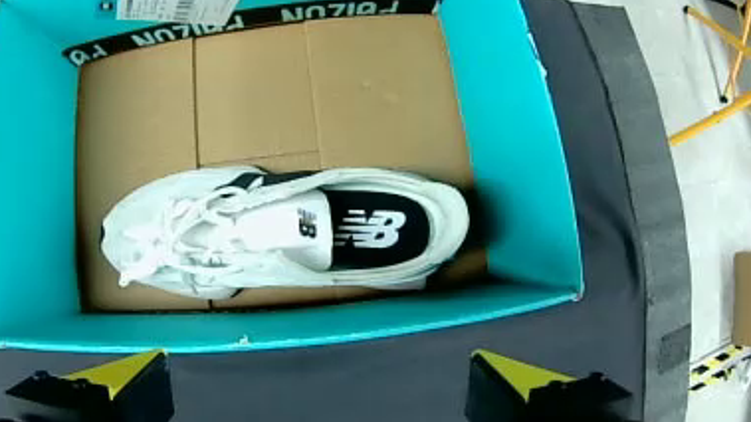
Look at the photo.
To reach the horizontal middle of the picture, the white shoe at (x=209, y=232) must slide right.
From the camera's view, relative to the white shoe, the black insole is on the right.
